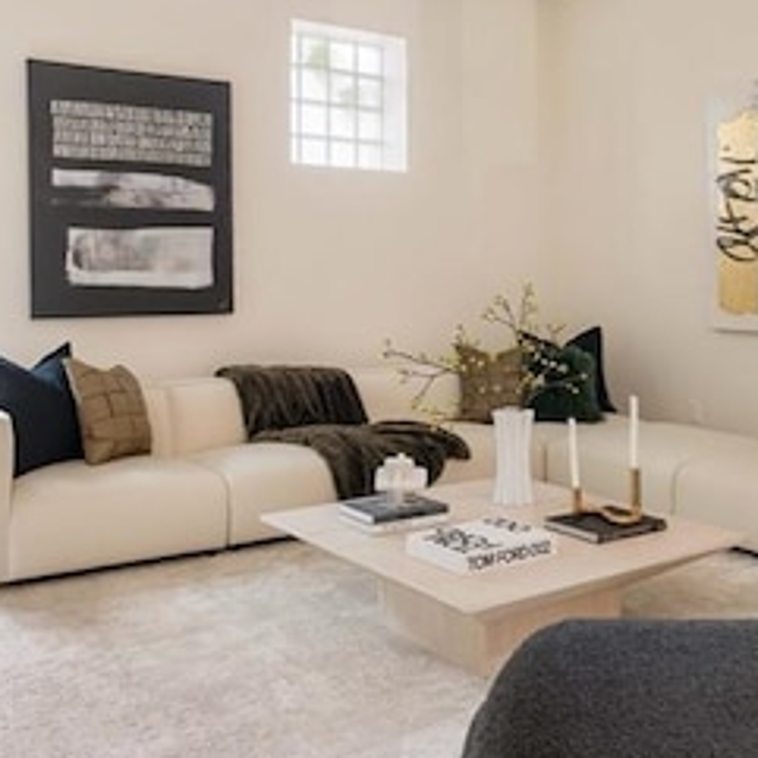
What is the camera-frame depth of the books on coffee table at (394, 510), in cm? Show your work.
Opposite edges: (349, 513), (441, 500)
Real size across the line of sight ≈ 31.1 cm
Apparent size = sqrt((441 - 349)^2 + (513 - 500)^2) = 93 px
Focal length ≈ 1000 px
Distance = focal length * real size / apparent size = 1000 * 31.1 / 93 = 334.4 cm
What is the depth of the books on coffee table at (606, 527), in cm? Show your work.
Opposite edges: (546, 527), (667, 527)
Real size across the line of sight ≈ 37.6 cm
Apparent size = 667 - 546 = 121 px
Distance = focal length * real size / apparent size = 1000 * 37.6 / 121 = 310.7 cm
